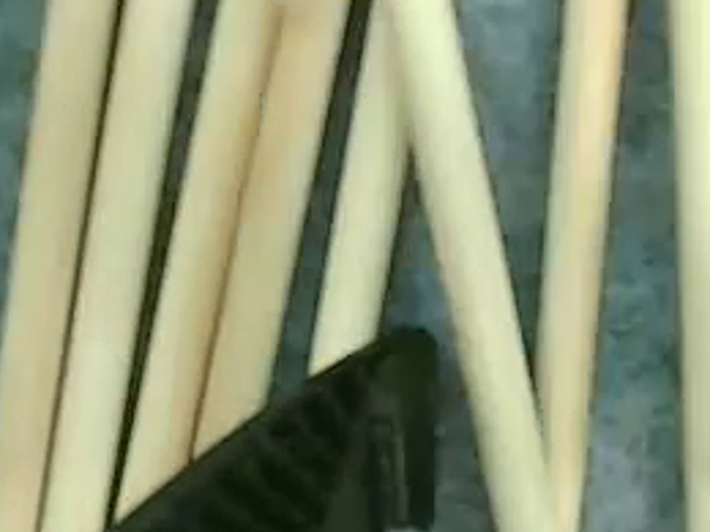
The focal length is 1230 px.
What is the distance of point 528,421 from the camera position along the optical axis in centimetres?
12.6

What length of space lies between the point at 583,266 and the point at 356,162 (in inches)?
1.00

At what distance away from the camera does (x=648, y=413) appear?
0.133m

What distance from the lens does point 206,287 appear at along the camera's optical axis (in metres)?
0.130

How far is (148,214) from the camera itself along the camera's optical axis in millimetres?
130

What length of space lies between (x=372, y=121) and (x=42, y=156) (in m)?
0.033

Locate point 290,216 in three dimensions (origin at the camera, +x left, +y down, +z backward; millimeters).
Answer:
(6, -5, -128)

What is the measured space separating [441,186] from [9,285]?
4.9 cm

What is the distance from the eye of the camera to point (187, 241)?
0.129 m

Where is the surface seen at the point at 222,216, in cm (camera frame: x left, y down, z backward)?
(1.3, -0.5, -12.8)

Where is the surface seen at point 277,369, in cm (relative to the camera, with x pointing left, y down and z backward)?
(0.8, 1.1, -13.8)

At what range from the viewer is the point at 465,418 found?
13.8 cm

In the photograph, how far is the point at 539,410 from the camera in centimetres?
13.0

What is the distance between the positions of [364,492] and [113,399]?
0.112 ft

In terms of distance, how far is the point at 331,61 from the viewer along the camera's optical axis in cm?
12.5

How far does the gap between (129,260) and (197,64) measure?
2.1 cm

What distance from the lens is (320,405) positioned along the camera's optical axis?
0.371ft
